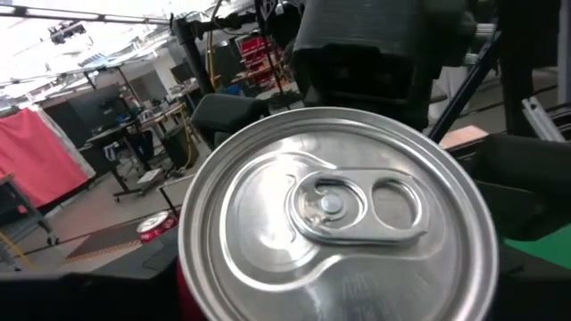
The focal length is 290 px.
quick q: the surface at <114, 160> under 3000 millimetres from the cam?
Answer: no
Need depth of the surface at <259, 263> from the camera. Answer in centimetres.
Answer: 6.5
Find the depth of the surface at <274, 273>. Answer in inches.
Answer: 2.5
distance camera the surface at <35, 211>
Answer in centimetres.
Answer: 367.0
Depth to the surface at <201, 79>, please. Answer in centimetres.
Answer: 102.6
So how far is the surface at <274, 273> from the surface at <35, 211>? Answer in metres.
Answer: 4.889
